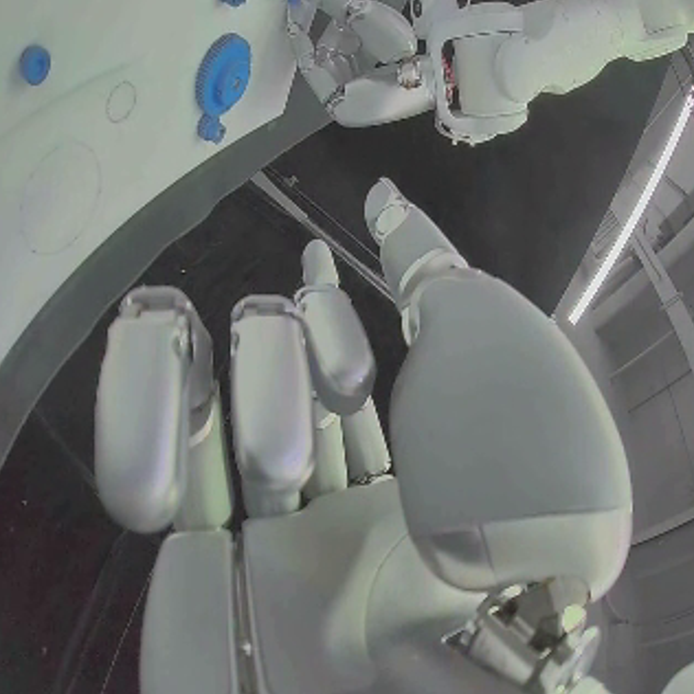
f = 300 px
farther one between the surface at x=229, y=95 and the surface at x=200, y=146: surface at x=200, y=146
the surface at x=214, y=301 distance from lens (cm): 73.0
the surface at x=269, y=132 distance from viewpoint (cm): 38.1
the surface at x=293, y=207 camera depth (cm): 88.6
